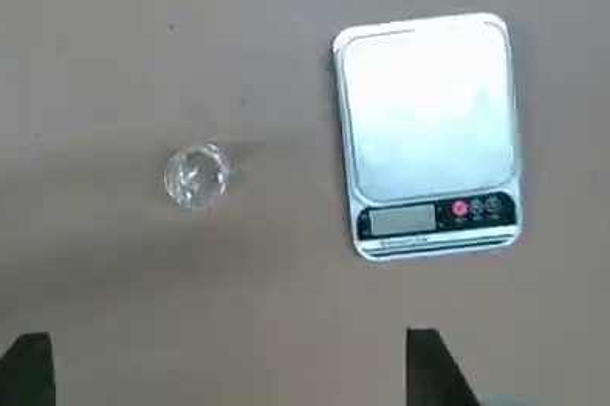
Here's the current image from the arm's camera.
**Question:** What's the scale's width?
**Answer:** The true width of the scale is 144 mm.

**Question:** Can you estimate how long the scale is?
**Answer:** The overall length of the scale works out to 202 mm.

